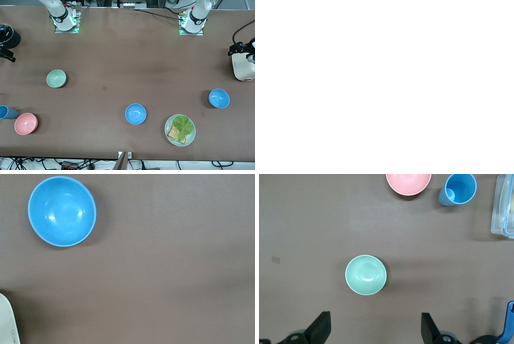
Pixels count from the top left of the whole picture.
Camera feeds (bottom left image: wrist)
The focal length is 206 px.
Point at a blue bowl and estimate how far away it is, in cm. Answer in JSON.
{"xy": [61, 211], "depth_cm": 44.5}
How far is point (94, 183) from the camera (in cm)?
44.8
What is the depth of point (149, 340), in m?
0.556
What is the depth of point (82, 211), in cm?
44.3
